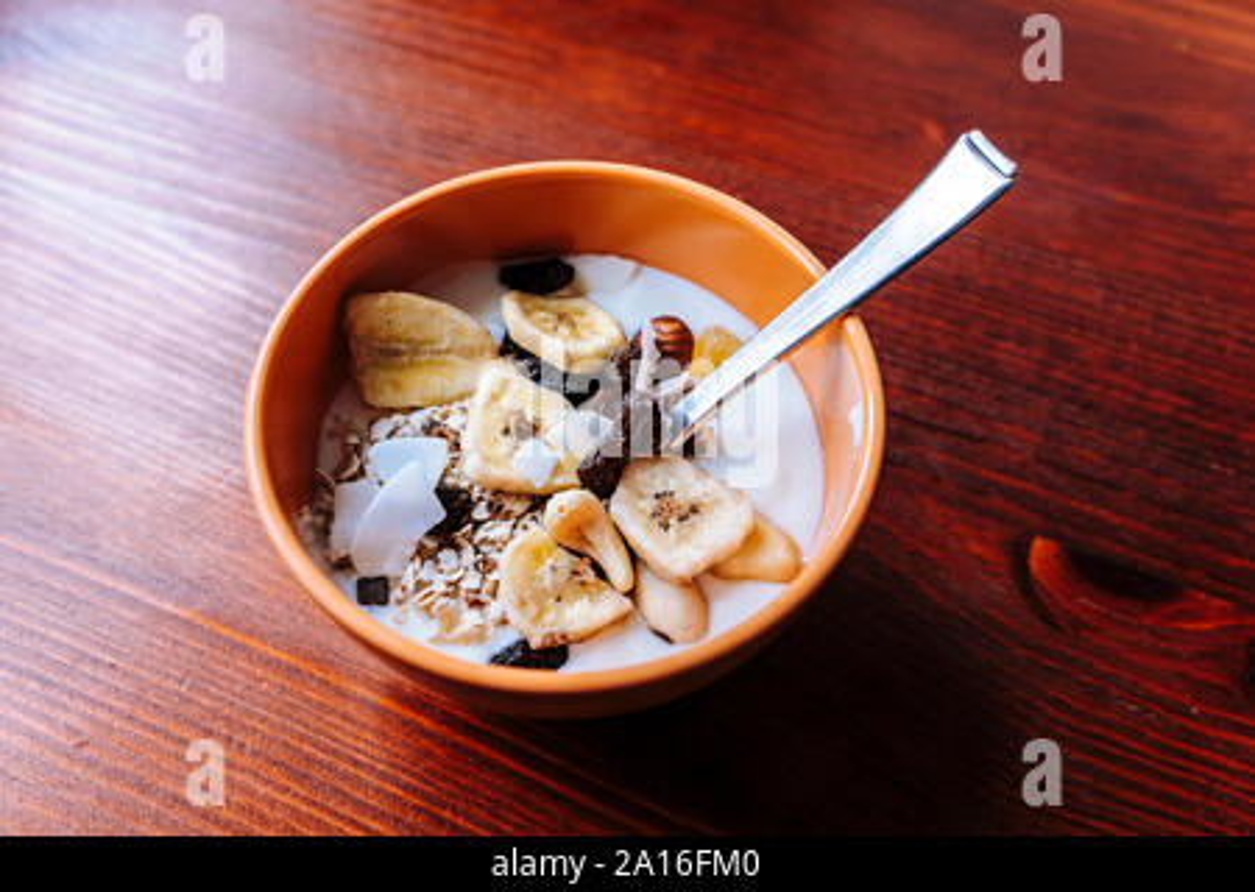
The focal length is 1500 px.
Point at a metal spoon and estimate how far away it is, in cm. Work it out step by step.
Location: (860, 271)
Edge pixels: (667, 444), (1002, 154)
Apparent span = √((1002 − 667)² + (444 − 154)²) = 443 px
Physical span ≈ 9.1 cm
Depth = focal length × physical span ÷ apparent span = 1500 × 9.1 ÷ 443 = 30.8 cm
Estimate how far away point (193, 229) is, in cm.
38.5
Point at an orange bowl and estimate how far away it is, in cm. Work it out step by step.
Location: (564, 229)
Edge pixels: (252, 380), (882, 397)
Apparent span = √((882 − 252)² + (397 − 380)²) = 630 px
Physical span ≈ 13.9 cm
Depth = focal length × physical span ÷ apparent span = 1500 × 13.9 ÷ 630 = 33.1 cm
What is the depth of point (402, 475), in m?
0.319
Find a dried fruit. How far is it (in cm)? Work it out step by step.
Location: (550, 372)
Edge pixels: (503, 347), (592, 394)
Apparent span = √((592 − 503)² + (394 − 347)²) = 101 px
Physical span ≈ 2.3 cm
Depth = focal length × physical span ÷ apparent span = 1500 × 2.3 ÷ 101 = 34.2 cm
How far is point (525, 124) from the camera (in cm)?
40.1
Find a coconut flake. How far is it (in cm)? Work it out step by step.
Location: (397, 522)
Edge pixels: (363, 575), (425, 469)
Apparent span = √((425 − 363)² + (575 − 469)²) = 123 px
Physical span ≈ 2.6 cm
Depth = focal length × physical span ÷ apparent span = 1500 × 2.6 ÷ 123 = 31.7 cm
